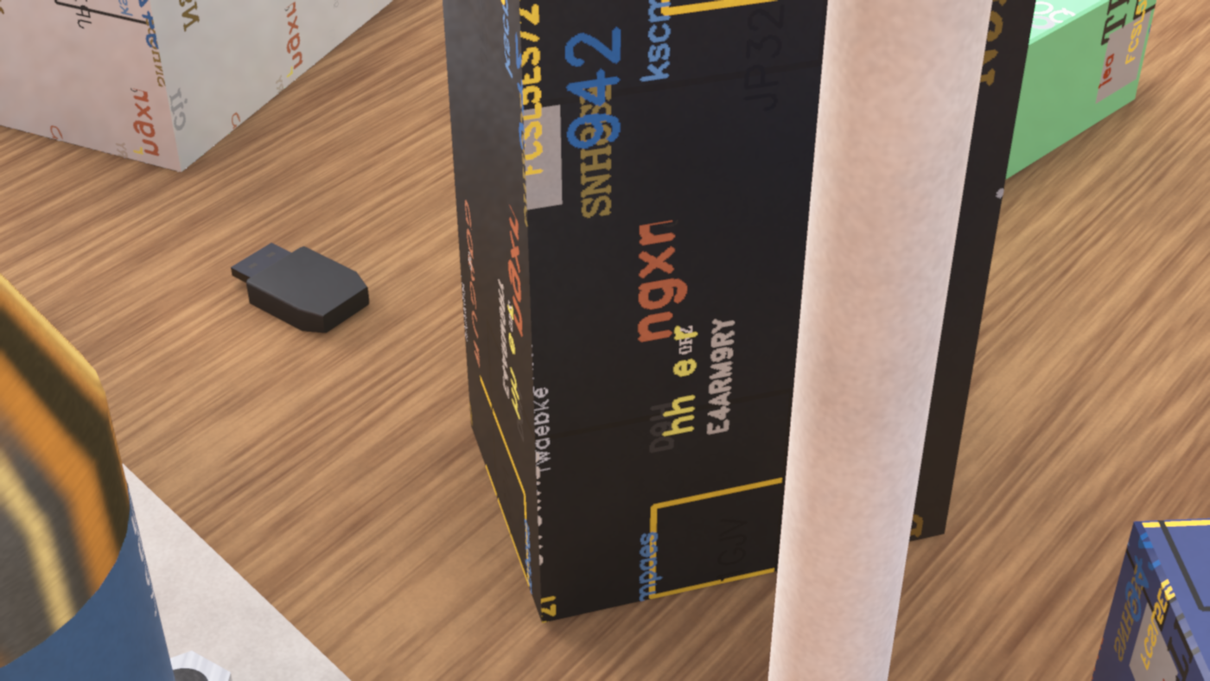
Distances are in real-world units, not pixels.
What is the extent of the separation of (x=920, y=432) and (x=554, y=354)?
137 millimetres

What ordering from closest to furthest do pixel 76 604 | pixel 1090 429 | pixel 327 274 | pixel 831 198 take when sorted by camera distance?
pixel 831 198, pixel 76 604, pixel 1090 429, pixel 327 274

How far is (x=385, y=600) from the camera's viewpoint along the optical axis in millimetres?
334

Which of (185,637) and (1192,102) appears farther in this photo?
(1192,102)

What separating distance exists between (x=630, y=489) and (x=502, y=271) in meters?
0.049

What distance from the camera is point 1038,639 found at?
325mm

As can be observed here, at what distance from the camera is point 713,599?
0.334 m

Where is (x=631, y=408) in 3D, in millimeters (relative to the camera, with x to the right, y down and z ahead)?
(5, 12, 300)

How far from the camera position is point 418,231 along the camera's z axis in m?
0.440

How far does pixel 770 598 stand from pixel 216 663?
0.110 m

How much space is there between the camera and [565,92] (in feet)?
0.843

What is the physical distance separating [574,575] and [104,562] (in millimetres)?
141

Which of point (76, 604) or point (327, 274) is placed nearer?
point (76, 604)

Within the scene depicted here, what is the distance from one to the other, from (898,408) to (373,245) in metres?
0.298

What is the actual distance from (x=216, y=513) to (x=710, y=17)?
0.540 ft

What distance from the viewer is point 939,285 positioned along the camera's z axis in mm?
146

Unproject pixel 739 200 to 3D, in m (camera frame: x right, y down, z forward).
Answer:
(0.023, -0.024, 0.279)

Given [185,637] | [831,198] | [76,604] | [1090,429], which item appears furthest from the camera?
[1090,429]

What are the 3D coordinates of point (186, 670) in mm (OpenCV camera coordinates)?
(-74, 58, 289)

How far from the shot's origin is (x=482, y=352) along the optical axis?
0.339 m

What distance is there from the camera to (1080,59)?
1.502 feet

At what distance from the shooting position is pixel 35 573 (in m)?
0.181

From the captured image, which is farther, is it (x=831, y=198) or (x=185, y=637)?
(x=185, y=637)
